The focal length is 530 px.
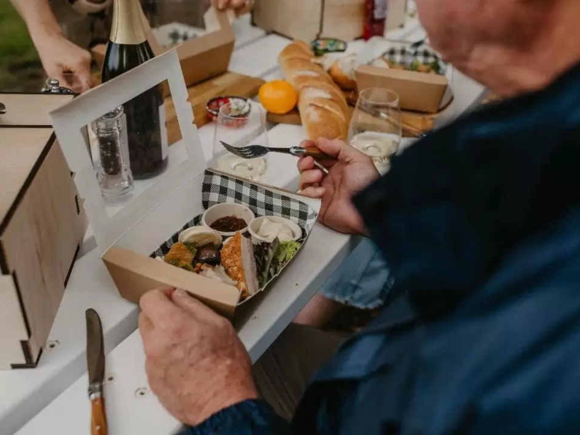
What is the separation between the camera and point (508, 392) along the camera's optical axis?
0.35 m

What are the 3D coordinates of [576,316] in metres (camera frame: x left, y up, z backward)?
(-0.18, -0.06, -0.33)

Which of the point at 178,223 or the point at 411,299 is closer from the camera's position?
the point at 411,299

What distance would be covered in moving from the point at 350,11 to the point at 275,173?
0.80 metres

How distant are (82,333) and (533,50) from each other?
60cm

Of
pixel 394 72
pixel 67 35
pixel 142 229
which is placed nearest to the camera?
pixel 142 229

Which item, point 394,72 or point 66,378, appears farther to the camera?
point 394,72

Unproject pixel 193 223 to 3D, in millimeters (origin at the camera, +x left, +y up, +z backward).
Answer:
(153, -10, -848)

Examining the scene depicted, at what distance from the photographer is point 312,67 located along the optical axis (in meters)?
1.28

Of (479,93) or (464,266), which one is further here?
(479,93)

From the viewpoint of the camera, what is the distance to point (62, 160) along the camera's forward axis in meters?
0.72

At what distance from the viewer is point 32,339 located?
0.62 meters

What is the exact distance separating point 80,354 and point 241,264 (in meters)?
0.23

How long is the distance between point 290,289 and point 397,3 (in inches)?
49.4

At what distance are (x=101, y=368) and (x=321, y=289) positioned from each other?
2.02 feet

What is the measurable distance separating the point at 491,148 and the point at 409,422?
22 centimetres

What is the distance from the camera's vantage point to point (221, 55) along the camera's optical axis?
4.26 ft

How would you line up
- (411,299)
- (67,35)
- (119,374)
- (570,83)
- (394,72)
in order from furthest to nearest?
(67,35), (394,72), (119,374), (411,299), (570,83)

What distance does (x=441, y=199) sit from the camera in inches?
17.4

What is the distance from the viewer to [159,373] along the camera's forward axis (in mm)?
616

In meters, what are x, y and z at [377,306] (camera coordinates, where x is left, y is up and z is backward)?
(-0.21, -0.21, -1.25)

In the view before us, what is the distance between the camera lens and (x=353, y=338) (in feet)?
1.97

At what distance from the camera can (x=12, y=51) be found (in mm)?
1787
